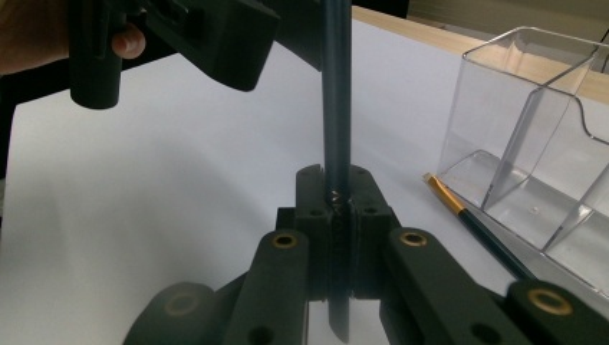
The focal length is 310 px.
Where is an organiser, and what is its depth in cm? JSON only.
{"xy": [524, 158], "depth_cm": 17.0}
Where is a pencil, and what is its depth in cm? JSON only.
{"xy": [504, 255], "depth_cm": 18.8}
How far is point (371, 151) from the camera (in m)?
0.278
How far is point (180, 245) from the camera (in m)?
0.232
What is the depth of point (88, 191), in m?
0.288
